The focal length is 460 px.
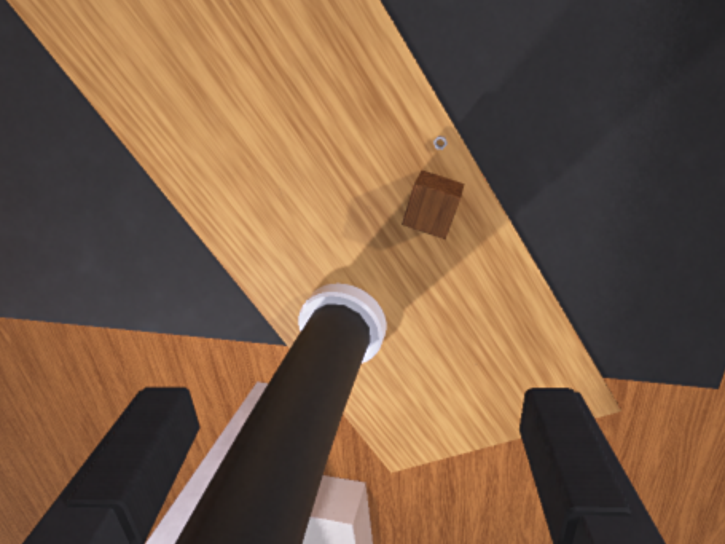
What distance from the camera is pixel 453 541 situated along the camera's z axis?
205.0cm

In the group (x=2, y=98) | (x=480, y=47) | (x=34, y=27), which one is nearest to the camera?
(x=480, y=47)

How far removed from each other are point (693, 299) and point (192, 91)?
47.1 cm

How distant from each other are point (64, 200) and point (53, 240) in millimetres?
63

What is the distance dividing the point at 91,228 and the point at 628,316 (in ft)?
1.845

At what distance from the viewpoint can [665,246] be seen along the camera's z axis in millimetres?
369

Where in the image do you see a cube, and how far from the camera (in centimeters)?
(432, 204), 36.3 centimeters

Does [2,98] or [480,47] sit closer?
[480,47]

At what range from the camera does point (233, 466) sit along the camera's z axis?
27.9 centimetres

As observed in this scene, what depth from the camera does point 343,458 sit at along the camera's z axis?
1.984 m

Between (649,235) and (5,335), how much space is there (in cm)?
265.8

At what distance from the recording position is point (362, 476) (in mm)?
2005

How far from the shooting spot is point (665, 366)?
0.418 meters

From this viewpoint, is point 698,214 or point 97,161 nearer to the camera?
point 698,214

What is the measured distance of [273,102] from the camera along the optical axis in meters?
0.399

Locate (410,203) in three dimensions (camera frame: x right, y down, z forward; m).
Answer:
(0.039, -0.055, 0.368)

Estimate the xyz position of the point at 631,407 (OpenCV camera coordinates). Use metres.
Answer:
(0.879, 0.440, 1.485)

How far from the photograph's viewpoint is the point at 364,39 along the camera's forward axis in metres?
0.355
